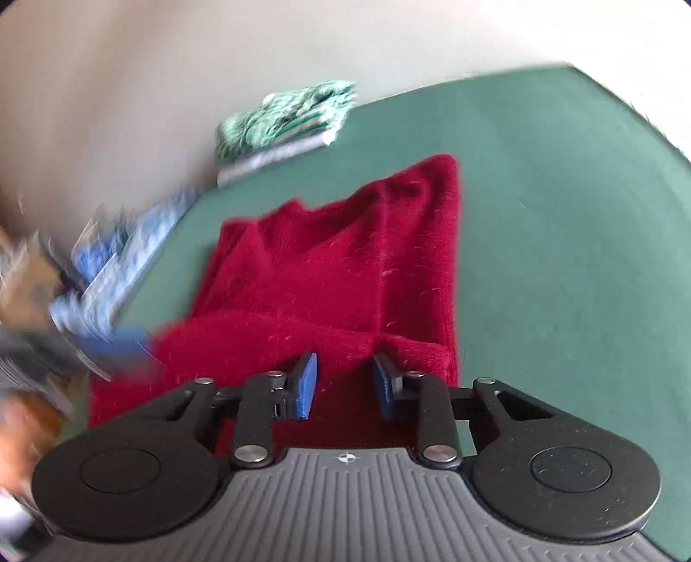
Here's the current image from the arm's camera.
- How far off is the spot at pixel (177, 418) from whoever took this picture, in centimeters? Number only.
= 7.1
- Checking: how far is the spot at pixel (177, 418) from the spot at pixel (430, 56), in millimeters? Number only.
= 599
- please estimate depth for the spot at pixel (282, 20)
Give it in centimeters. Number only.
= 43.5
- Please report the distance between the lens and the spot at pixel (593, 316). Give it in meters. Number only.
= 0.180
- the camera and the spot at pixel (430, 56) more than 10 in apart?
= Yes.
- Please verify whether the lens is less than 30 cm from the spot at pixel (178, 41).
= No.
